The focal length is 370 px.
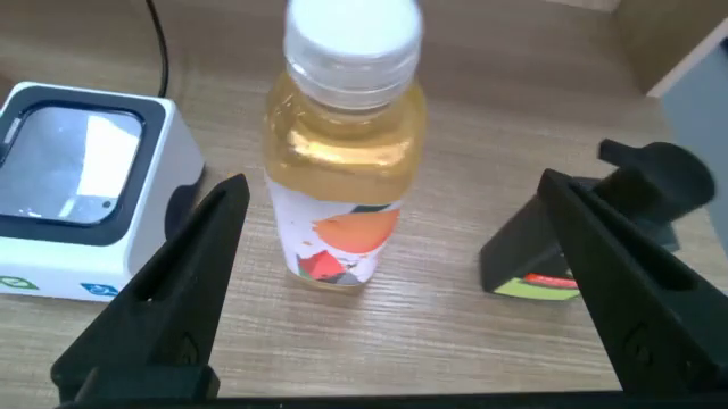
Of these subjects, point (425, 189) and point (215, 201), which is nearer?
point (215, 201)

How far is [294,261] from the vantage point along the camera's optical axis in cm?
22.1

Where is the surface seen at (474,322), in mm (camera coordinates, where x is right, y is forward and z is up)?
(77, 255, -83)

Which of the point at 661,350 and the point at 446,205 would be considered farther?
the point at 446,205

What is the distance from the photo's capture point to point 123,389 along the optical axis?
0.06 m

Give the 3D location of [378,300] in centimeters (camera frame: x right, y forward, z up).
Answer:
(1.0, 25.4, -6.8)

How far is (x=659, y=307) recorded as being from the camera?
0.07 m

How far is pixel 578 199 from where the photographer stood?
0.10 meters

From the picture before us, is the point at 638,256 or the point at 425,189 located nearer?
the point at 638,256

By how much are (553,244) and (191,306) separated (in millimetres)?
176

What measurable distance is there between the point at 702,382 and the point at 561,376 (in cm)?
21.3

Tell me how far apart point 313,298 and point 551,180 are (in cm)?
17.8

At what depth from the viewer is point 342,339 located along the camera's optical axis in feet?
0.79

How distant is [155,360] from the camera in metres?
0.06

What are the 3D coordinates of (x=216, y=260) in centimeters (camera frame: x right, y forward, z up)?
(-3.7, 9.4, -1.5)

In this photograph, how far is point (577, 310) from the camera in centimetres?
26.8

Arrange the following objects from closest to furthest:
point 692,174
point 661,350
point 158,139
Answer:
point 661,350 → point 692,174 → point 158,139

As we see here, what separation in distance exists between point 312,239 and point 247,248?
0.10 metres

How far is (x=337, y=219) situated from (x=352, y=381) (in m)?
0.12

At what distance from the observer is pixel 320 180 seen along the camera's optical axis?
13.9 centimetres

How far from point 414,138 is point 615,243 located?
76mm

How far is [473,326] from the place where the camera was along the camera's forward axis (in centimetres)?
25.3

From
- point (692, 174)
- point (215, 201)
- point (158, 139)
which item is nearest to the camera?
point (215, 201)
